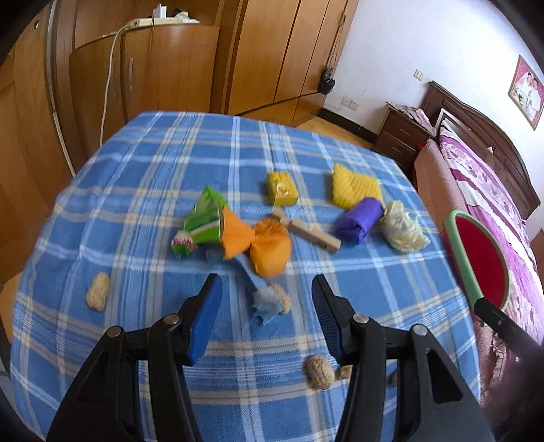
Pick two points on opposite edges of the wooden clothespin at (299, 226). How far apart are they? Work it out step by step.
Physical size ≈ 7.5 cm
Edges: (272, 212), (339, 248)
Size in pixels = √((339 - 272)² + (248 - 212)²) = 76 px
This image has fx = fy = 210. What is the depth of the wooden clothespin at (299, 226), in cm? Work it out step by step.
Distance from the camera = focal length · physical size / size in pixels = 210 · 7.5 / 76 = 20.7 cm
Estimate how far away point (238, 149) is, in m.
0.28
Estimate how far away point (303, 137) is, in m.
0.35
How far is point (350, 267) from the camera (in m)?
0.20
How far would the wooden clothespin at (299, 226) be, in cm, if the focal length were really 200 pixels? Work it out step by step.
Distance from the camera = focal length · physical size / size in pixels = 200 · 7.5 / 76 = 19.7 cm
